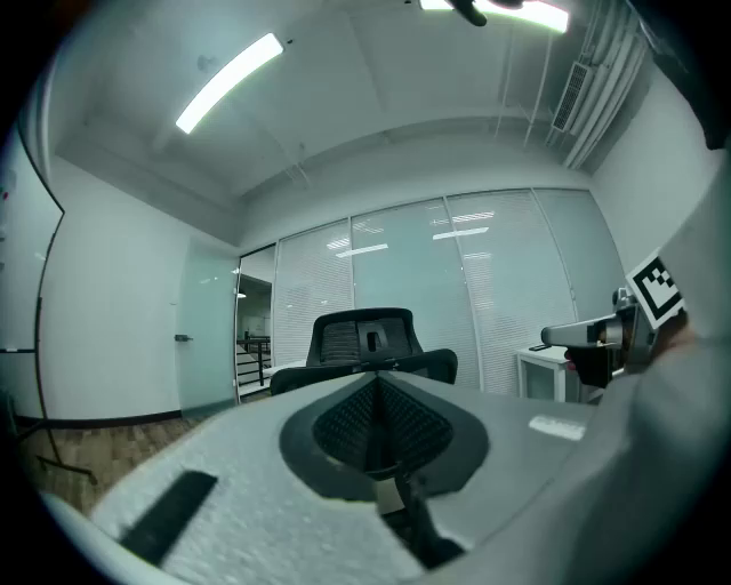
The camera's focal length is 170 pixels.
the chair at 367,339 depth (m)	0.37
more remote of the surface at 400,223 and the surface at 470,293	surface at 400,223
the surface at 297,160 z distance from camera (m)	1.96
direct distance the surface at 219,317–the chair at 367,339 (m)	2.72
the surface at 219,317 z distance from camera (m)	2.03
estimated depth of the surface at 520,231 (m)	1.32
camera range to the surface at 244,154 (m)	1.67
